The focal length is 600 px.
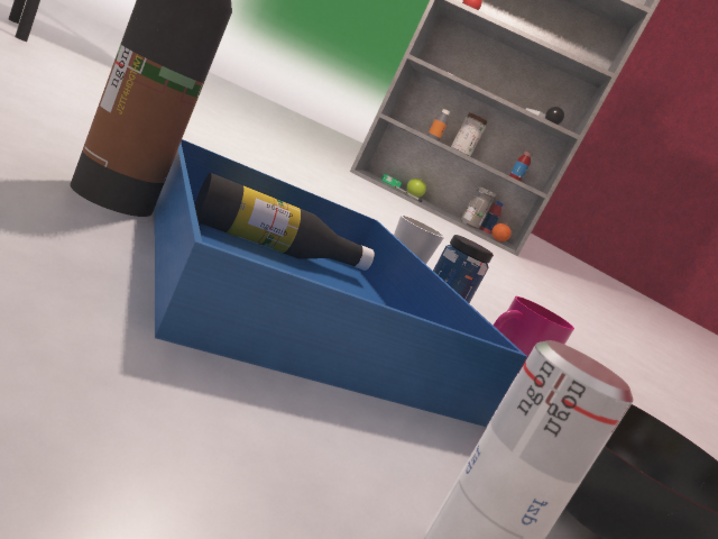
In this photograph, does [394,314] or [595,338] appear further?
[595,338]

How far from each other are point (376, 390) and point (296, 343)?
8.4cm

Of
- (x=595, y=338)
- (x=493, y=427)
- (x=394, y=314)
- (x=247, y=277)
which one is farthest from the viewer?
(x=595, y=338)

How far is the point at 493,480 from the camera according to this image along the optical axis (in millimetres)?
302

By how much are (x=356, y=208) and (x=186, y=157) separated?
73.0 centimetres

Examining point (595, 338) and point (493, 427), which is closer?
point (493, 427)

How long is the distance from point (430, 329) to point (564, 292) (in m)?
1.470

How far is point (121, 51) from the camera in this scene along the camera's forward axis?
1.948 feet

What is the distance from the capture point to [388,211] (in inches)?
66.67

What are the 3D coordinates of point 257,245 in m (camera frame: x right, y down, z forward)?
(-0.125, -0.030, 0.739)

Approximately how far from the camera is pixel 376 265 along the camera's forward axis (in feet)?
2.696

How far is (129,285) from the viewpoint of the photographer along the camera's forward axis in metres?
0.474

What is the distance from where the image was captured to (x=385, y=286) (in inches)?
30.70

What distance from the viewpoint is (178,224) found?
1.602 feet

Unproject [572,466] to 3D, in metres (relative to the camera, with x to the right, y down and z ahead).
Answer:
(0.103, 0.095, 0.291)

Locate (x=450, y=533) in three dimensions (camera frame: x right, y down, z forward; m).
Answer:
(0.048, 0.138, 0.314)

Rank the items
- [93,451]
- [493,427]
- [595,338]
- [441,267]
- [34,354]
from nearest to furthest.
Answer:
[93,451] < [493,427] < [34,354] < [441,267] < [595,338]

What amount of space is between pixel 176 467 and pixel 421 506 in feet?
0.507

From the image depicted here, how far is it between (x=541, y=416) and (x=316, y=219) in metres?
0.496

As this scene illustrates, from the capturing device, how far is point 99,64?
1.788m

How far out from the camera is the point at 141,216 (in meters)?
0.646

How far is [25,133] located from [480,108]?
1.950 meters
